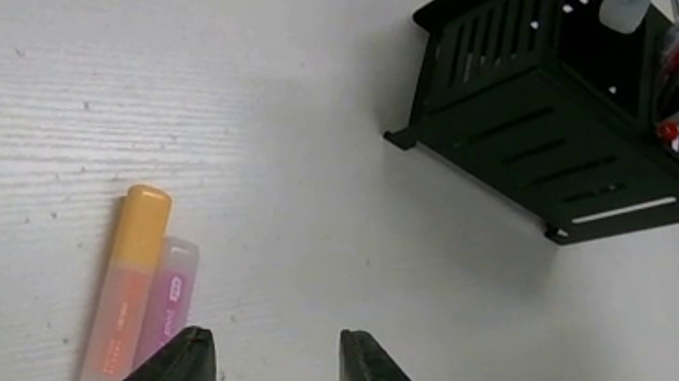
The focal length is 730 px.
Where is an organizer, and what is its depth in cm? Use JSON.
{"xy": [533, 97], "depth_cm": 39.9}
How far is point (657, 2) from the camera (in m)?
0.701
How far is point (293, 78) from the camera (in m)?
0.450
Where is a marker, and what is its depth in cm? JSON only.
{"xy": [172, 285], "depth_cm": 37.7}
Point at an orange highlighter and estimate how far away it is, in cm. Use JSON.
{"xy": [115, 335], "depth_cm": 35.8}
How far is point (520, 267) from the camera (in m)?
0.539
